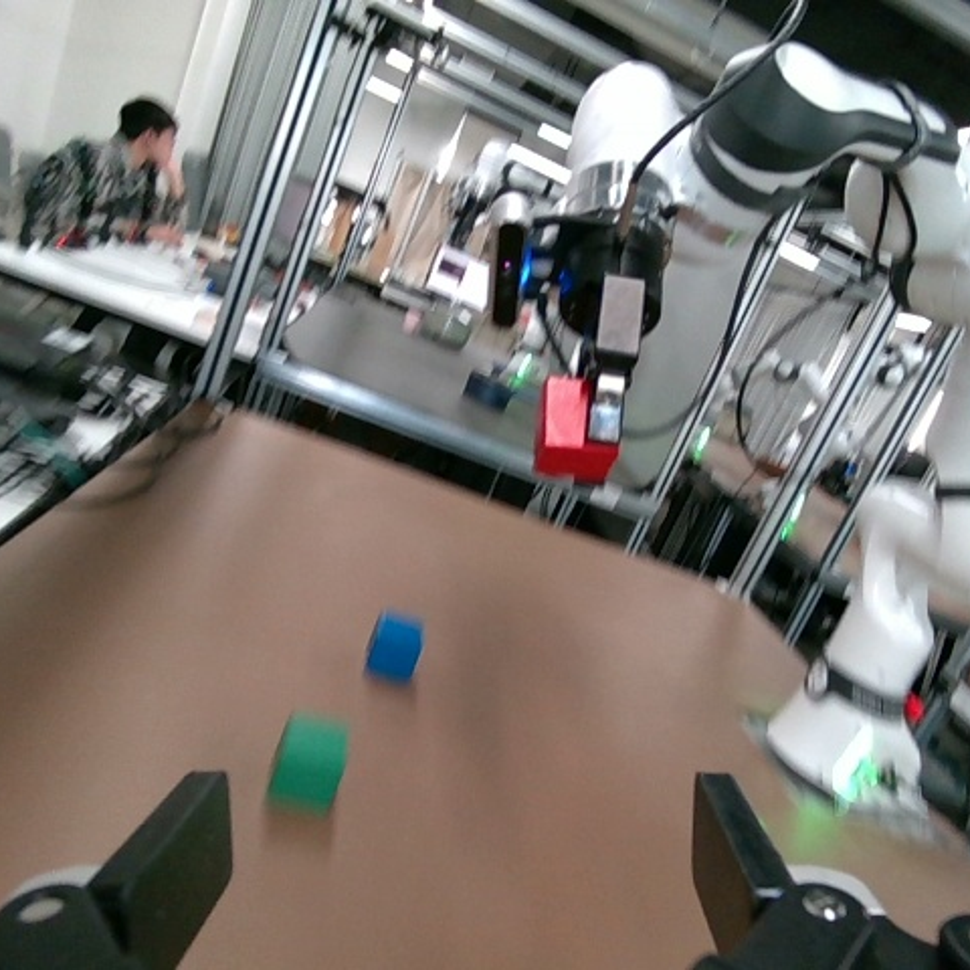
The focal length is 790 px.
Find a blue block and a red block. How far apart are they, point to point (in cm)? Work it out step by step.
Blue block: at (397, 635), depth ≈ 83.7 cm
Red block: at (562, 405), depth ≈ 61.4 cm
Offset in the image plane ≈ 27.4 cm
Depth offset = 83.7 − 61.4 = 22.3 cm
Distance = √(offset in the image plane² + depth offset²) = √(27.4² + 22.3²) = 35.3 cm
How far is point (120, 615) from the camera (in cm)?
74.6
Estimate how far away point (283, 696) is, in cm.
73.4
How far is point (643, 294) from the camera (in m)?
0.609
